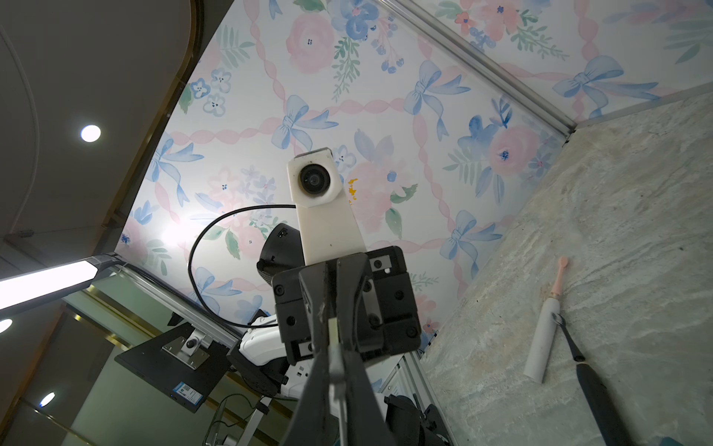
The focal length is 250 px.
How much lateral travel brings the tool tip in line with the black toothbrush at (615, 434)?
0.310 metres to the right

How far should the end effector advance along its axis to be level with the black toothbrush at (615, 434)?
0.094 metres

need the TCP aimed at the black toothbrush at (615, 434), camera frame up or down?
down

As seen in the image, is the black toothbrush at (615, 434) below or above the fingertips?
below

